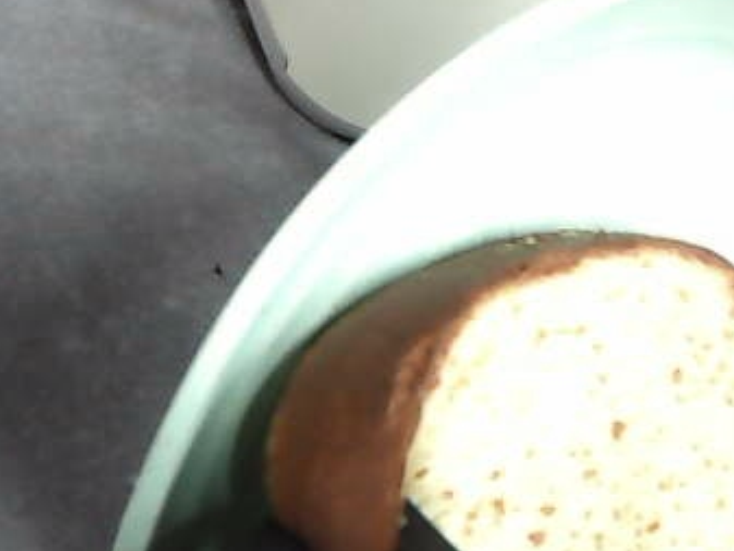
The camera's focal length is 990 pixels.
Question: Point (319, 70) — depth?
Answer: Estimated at 13.7 inches.

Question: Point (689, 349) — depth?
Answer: Close to 6.2 inches.

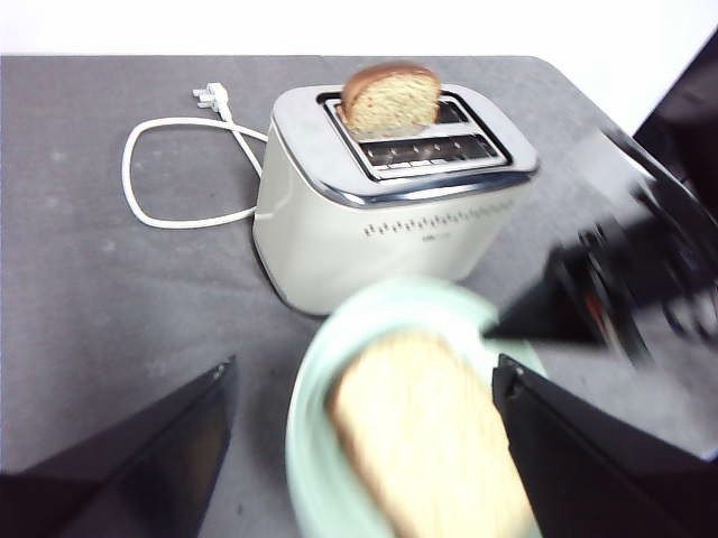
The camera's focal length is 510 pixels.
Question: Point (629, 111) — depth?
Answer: Estimated at 59.1 inches.

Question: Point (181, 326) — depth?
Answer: Close to 18.9 inches.

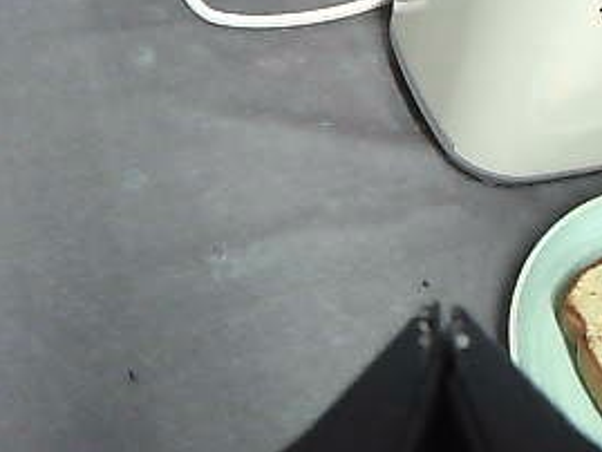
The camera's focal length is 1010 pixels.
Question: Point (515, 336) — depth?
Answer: Estimated at 18.9 inches.

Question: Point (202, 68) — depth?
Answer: Close to 23.1 inches.

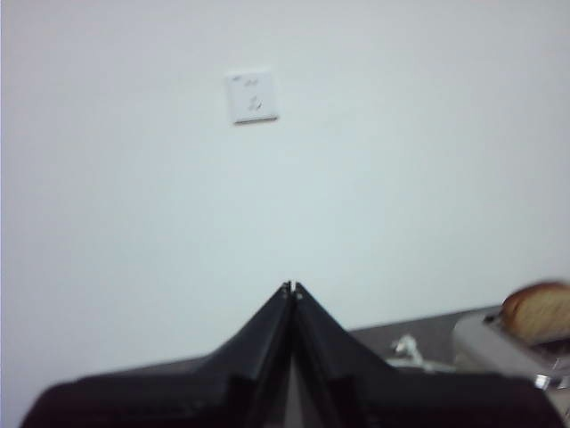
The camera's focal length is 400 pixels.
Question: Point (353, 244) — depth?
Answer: Estimated at 33.7 inches.

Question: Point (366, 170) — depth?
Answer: Close to 32.8 inches.

